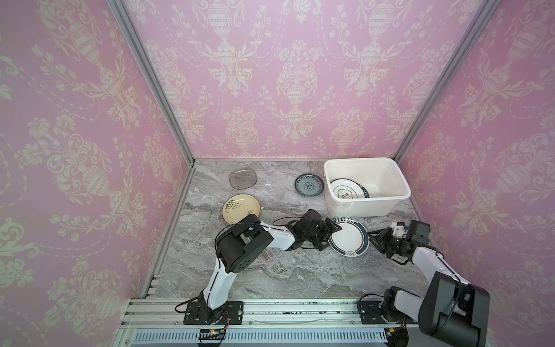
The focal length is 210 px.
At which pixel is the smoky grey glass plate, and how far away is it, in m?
(240, 178), 1.156 m
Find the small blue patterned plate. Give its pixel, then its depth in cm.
(309, 184), 112.2 cm
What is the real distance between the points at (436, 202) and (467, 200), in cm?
15.8
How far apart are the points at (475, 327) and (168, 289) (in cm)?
90.6
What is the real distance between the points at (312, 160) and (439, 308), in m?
0.913
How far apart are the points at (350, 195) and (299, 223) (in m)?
0.389
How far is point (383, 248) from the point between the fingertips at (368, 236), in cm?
9.6
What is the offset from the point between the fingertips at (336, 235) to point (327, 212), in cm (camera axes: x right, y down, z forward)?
-1.4, -7.7, 11.1
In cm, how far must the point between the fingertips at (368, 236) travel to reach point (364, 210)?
13.9
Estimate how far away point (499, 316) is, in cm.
68.3
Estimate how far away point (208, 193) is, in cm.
109.4
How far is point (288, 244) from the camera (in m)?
0.694
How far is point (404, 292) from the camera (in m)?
0.634
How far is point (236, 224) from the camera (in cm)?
56.0
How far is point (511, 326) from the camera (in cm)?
65.4
